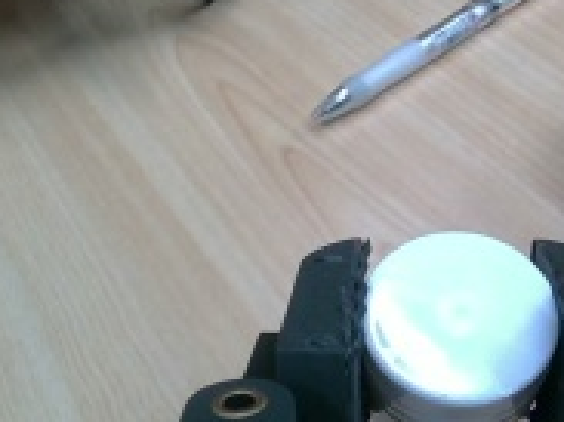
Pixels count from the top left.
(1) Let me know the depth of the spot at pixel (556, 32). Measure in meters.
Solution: 0.270 m
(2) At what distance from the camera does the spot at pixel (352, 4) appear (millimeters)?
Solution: 304 mm
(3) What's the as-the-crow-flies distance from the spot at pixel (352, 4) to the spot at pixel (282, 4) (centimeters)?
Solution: 3.3 cm
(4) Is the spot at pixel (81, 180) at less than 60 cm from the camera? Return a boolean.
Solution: true
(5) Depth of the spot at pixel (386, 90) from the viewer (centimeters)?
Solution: 26.4 cm
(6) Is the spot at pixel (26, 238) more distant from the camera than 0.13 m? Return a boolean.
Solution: true
